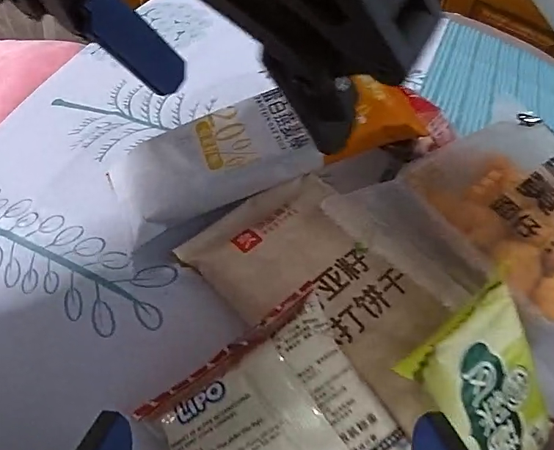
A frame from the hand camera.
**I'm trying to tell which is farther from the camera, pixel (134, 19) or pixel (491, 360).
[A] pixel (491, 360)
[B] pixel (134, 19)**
B

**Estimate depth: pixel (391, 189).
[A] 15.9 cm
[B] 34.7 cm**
A

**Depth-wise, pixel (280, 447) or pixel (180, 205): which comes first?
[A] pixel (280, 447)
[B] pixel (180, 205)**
A

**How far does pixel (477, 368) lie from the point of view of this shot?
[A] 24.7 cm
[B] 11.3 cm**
B

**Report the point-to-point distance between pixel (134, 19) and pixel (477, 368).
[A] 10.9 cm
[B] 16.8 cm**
B

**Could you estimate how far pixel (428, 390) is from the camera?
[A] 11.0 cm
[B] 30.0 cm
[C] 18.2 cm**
A

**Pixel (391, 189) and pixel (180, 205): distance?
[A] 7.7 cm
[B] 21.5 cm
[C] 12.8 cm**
A

